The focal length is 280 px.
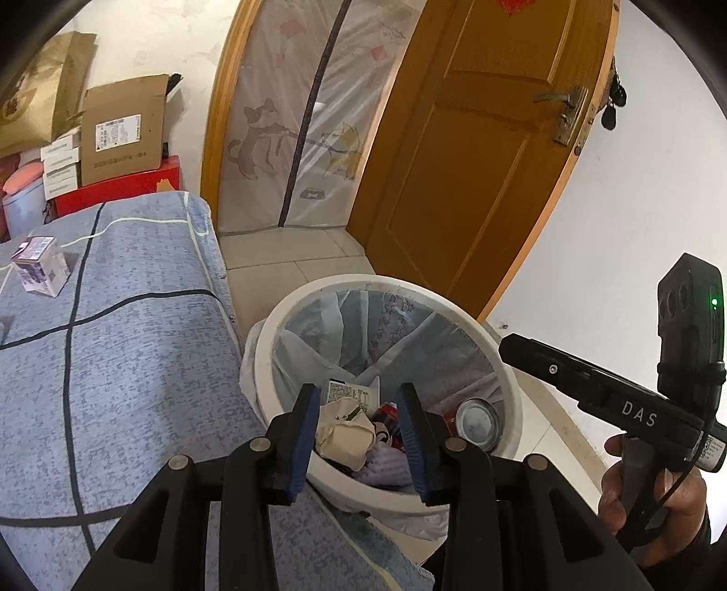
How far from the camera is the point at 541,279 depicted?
905mm

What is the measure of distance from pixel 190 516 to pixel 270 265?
3.887 feet

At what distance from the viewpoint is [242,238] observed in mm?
1237

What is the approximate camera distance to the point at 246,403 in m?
0.167

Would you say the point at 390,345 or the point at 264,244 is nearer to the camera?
the point at 390,345

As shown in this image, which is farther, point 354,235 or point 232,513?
point 354,235

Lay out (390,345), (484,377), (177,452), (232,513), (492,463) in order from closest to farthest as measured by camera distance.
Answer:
(232,513)
(492,463)
(177,452)
(484,377)
(390,345)

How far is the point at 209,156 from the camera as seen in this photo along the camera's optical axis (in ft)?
2.271

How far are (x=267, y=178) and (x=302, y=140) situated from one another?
0.242m

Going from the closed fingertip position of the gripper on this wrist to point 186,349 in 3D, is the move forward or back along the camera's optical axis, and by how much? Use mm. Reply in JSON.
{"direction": "forward", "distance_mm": 43}

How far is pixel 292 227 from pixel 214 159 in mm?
722

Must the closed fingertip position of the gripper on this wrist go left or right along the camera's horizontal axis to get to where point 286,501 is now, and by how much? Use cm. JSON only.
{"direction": "left", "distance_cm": 2.1}

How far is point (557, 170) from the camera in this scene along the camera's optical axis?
1.471ft

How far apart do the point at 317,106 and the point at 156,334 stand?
125.3 centimetres

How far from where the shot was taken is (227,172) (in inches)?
39.58

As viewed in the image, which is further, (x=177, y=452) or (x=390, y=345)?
(x=390, y=345)

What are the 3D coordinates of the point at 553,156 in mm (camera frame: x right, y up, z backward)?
(444, 372, -447)

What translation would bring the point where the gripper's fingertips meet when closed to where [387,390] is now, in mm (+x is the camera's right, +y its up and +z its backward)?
(36, -60, -228)

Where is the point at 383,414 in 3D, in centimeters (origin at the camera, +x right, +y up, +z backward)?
(2.3, -9.4, -26.2)

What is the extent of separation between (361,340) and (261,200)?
1145mm

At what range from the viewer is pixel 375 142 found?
1.226m

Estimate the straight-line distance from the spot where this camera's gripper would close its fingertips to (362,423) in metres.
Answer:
0.112

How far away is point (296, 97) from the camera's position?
89.7cm

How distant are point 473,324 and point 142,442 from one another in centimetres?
32.1

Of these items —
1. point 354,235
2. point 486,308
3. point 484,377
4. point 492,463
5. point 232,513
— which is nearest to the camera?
point 232,513

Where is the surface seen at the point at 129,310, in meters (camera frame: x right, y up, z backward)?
(-0.190, 0.006, -0.172)

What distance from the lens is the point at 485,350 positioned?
28.3 cm
